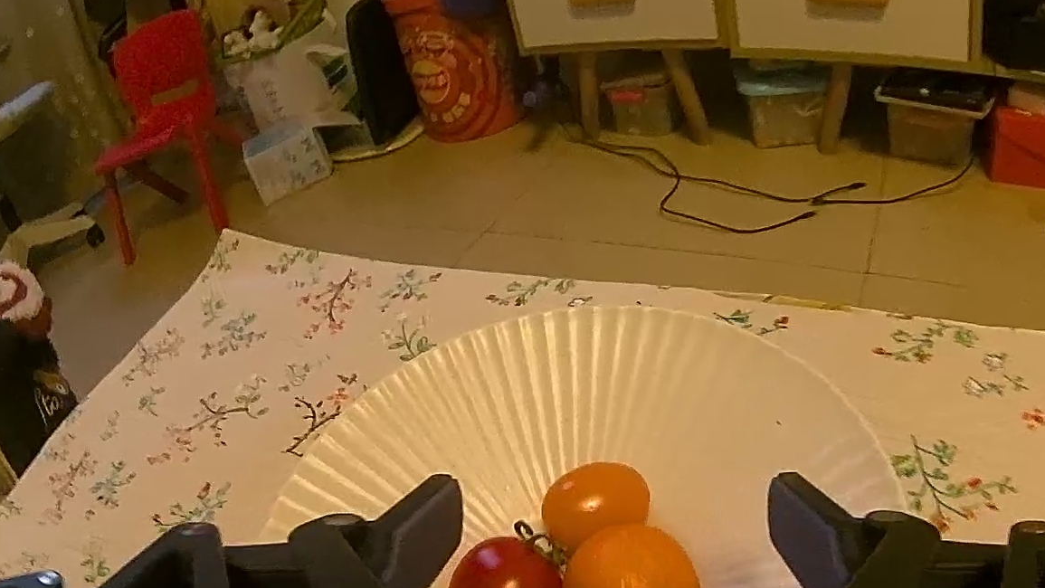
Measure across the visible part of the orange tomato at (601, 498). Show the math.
Real span ≈ 3.7 cm
Edge pixels: (542, 525), (645, 479)
Span in pixels = sqrt((645 - 542)^2 + (525 - 479)^2) = 113 px
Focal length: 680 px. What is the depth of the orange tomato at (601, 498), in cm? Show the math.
Depth = focal length * real span / span in pixels = 680 * 3.7 / 113 = 22.3 cm
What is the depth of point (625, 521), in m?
0.21
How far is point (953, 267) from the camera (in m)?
0.80
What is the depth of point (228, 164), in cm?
144.4
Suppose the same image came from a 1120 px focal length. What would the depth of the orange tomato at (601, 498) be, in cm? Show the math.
Depth = focal length * real span / span in pixels = 1120 * 3.7 / 113 = 36.7 cm
